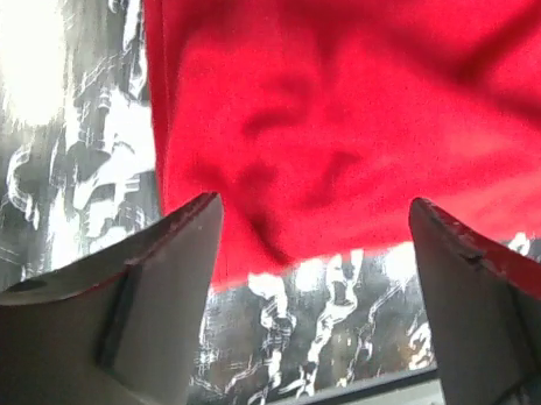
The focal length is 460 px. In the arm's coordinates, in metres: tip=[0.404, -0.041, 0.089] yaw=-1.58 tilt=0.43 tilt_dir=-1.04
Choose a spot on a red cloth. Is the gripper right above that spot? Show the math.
Red cloth: at (378, 36)
Going straight down, the gripper lands at: (263, 105)
Error right in the image ≈ 0.053 m
Error up in the image ≈ 0.024 m
Image right, in the arm's axes = (cos(yaw), sin(yaw)) = (cos(-1.58), sin(-1.58)) = (-0.009, -1.000)
Image up, in the arm's axes = (-sin(yaw), cos(yaw)) = (1.000, -0.009)
Move = error right × image right + error up × image up = 0.053 × (-0.009, -1.000) + 0.024 × (1.000, -0.009) = (0.024, -0.053) m
New position = tip + move = (0.404, -0.041) + (0.024, -0.053) = (0.428, -0.094) m
Length of the move = √(0.024² + (-0.053)²) = 0.058 m
Lined up (within 0.02 m)? 0.058 ≥ 0.02, so no
